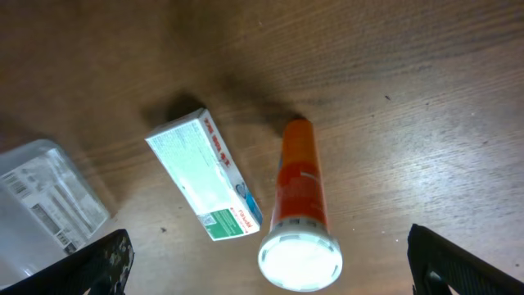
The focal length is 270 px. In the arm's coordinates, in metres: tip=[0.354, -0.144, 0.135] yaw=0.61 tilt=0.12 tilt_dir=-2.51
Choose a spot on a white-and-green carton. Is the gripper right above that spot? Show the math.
White-and-green carton: pixel (186, 143)
Going straight down, the gripper lands at: (280, 116)
Gap right in the picture ≈ -0.074 m
Gap up in the picture ≈ -0.017 m
Picture right, in the arm's axes = (cos(yaw), sin(yaw)) = (cos(0.61), sin(0.61)) = (0.820, 0.573)
Picture up, in the arm's axes = (-sin(yaw), cos(yaw)) = (-0.573, 0.820)
Move = gap right × picture right + gap up × picture up = -0.074 × (0.820, 0.573) + (-0.017) × (-0.573, 0.820) = (-0.051, -0.056) m
Goal = tip + move = (0.354, -0.144) + (-0.051, -0.056) = (0.303, -0.200) m
Distance to move = √((-0.051)² + (-0.056)²) = 0.076 m
Lined up (within 0.02 m)? 0.076 ≥ 0.02, so no
